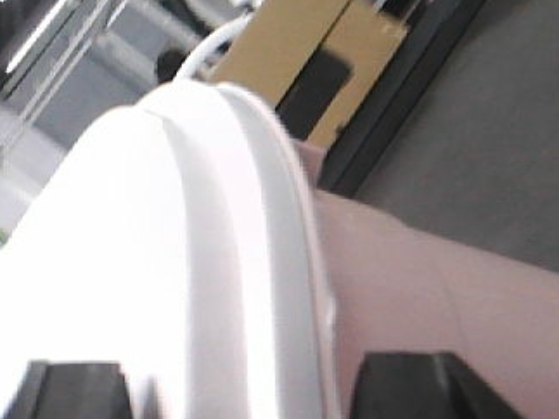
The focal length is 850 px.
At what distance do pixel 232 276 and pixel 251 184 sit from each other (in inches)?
0.78

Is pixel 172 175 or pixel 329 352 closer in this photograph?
pixel 329 352

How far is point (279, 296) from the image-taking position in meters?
0.132

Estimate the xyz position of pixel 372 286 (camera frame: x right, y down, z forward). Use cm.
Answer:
(1.7, 1.4, 16.1)

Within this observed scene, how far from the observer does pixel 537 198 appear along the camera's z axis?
0.814 m

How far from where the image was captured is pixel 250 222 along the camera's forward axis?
146mm

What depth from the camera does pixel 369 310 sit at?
0.510 feet

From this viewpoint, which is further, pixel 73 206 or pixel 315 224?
pixel 73 206

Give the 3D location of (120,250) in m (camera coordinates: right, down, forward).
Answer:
(-0.032, 0.008, 0.171)

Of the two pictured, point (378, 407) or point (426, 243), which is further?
point (426, 243)

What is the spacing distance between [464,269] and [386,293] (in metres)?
0.039

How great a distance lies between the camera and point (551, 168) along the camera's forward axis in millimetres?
825

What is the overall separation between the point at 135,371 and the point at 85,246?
0.202 feet

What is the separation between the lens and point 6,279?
0.236 m

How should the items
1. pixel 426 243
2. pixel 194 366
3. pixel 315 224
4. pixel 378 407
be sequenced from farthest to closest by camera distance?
pixel 426 243
pixel 315 224
pixel 194 366
pixel 378 407

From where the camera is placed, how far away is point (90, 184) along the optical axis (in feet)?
0.668

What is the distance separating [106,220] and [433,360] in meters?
0.098

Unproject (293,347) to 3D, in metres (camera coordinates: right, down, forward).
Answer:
(0.002, 0.020, 0.124)

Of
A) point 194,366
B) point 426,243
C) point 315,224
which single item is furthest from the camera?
point 426,243

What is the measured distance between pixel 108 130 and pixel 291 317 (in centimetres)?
10.8

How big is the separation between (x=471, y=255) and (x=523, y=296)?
15 millimetres

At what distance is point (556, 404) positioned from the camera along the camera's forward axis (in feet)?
0.606

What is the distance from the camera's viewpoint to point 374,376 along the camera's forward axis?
10.3 cm
